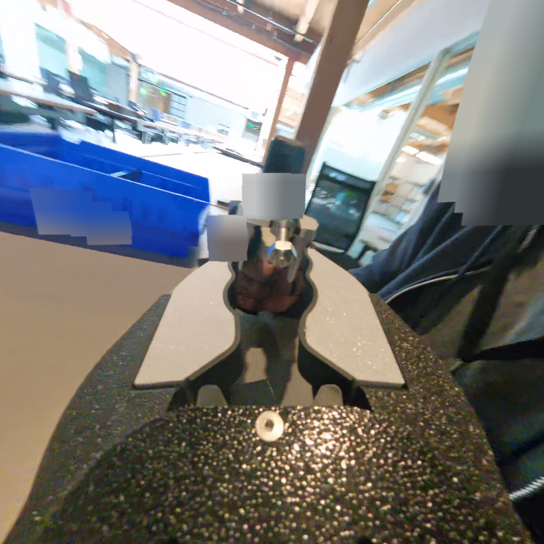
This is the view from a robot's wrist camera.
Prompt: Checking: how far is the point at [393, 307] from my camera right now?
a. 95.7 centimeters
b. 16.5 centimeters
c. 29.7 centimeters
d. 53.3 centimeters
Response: c. 29.7 centimeters

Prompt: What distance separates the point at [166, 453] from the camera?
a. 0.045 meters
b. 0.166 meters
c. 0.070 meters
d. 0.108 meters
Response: a. 0.045 meters

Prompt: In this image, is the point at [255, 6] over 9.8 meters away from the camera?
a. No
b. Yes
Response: a. No

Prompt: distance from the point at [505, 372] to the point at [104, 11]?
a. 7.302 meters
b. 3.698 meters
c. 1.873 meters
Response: a. 7.302 meters

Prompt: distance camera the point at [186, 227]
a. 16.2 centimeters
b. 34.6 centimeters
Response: b. 34.6 centimeters

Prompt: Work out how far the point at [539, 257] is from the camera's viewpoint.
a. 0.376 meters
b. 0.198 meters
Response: b. 0.198 meters

